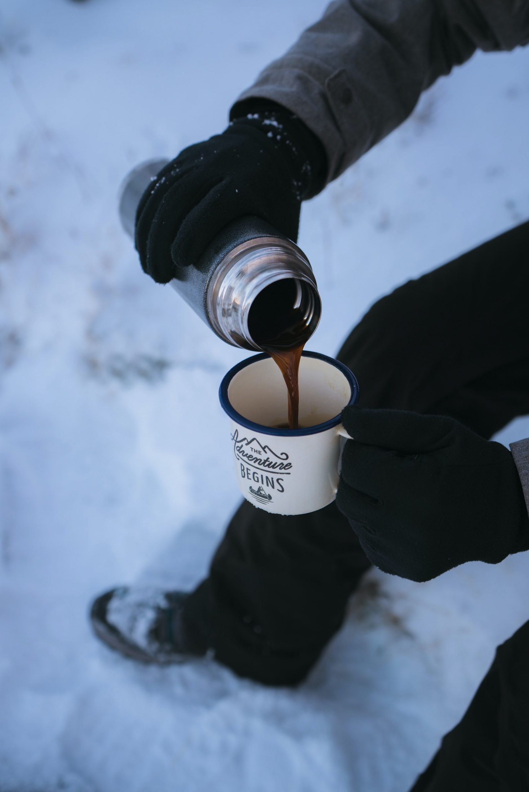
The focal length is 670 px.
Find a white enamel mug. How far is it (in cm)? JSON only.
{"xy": [284, 450], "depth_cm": 38.8}
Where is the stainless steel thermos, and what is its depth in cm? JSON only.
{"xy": [238, 273], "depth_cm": 40.6}
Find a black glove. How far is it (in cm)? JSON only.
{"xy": [229, 187], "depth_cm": 45.2}
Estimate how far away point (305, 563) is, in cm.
59.3
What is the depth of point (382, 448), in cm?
39.0
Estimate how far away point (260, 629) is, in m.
0.637
